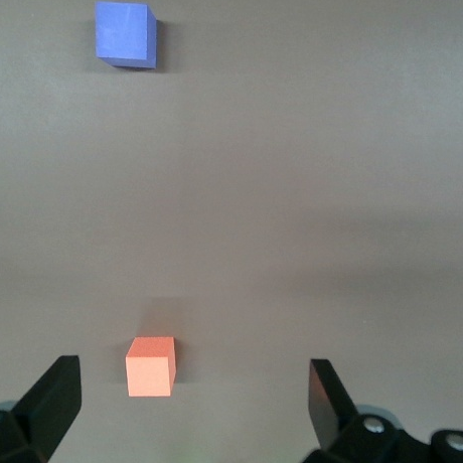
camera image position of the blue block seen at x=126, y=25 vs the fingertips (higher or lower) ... higher
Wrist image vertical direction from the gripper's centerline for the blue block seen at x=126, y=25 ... up
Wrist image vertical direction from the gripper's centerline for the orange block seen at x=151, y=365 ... down
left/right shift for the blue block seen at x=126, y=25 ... left 3.9 in
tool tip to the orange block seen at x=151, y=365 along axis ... 14.2 in
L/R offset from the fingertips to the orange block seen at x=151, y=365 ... left 3.4 in
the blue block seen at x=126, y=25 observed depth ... 17.6 in
